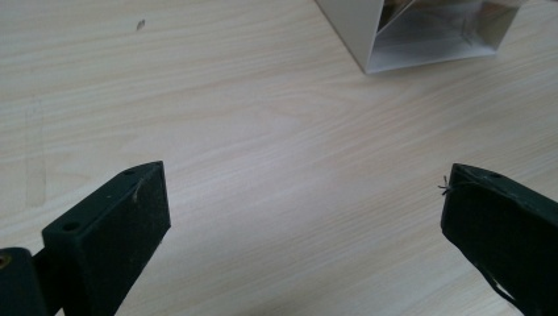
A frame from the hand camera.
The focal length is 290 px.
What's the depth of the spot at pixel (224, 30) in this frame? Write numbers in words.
two hundred fifty-four millimetres
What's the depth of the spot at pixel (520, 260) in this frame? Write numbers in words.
sixty-six millimetres
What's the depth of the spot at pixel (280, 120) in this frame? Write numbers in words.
two hundred millimetres
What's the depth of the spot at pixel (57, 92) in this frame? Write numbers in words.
two hundred millimetres
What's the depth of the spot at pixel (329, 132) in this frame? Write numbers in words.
one hundred ninety-seven millimetres
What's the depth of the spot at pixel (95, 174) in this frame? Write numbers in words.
one hundred sixty-seven millimetres
